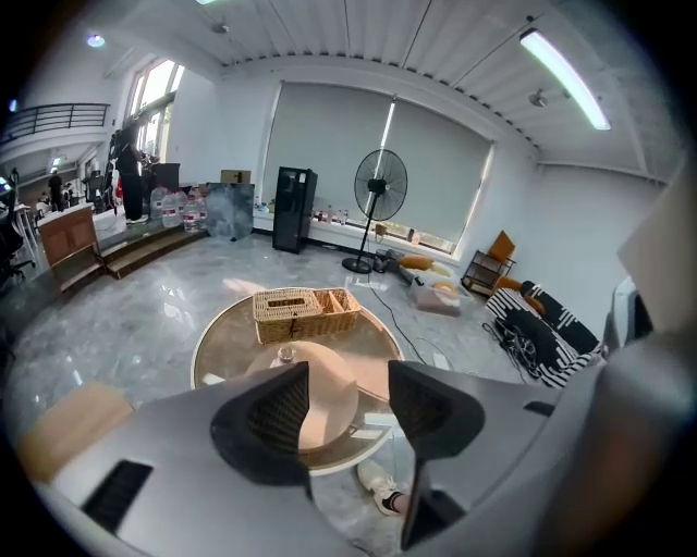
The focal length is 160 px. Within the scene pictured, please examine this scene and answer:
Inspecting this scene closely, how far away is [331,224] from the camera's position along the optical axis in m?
2.52

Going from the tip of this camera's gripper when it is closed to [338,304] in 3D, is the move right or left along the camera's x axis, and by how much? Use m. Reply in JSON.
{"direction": "left", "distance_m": 0.045}

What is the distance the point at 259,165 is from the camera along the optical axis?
2.11 metres

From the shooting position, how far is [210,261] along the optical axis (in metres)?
1.51

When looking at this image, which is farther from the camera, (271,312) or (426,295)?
(426,295)

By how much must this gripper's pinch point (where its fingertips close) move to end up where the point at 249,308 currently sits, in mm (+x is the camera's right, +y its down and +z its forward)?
(-364, 45, 422)

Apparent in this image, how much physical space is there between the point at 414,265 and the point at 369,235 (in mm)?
886

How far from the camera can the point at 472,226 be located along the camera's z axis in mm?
2428

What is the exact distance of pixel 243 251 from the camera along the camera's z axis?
1.88 metres

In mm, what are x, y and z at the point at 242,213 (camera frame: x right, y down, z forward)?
(-1599, -1007, 2101)

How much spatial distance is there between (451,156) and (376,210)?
1.66 metres

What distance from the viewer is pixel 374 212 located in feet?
7.09

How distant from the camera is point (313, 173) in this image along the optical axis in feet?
5.94

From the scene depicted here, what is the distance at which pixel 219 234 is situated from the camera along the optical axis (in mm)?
2027

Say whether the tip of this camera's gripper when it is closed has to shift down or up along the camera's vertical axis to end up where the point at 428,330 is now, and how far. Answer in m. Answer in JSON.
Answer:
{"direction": "down", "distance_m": 0.404}

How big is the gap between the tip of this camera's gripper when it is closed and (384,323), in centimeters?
132.2

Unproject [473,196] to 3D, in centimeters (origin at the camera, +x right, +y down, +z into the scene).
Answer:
(217.2, -149.2, 229.9)

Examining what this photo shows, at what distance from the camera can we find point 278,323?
0.40m

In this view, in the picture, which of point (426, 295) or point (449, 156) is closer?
point (426, 295)

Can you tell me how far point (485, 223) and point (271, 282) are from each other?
3418 millimetres

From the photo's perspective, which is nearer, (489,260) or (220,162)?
(220,162)

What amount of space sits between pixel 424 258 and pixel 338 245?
135.7 centimetres

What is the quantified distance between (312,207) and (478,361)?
2665 millimetres

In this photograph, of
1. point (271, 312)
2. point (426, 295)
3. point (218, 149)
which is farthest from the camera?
point (218, 149)

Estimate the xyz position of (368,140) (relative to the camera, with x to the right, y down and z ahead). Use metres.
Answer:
(0.290, -2.133, 2.040)

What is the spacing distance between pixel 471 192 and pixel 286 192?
2951 millimetres

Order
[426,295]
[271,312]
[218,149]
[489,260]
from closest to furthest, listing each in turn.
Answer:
1. [271,312]
2. [426,295]
3. [218,149]
4. [489,260]
